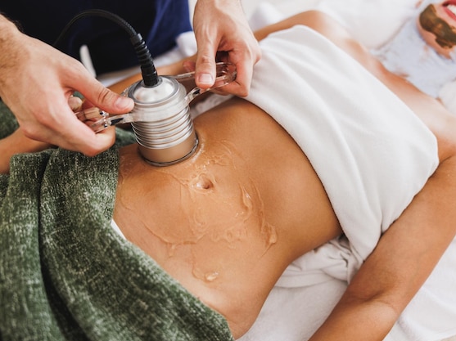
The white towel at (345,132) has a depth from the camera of ninety-six centimetres.
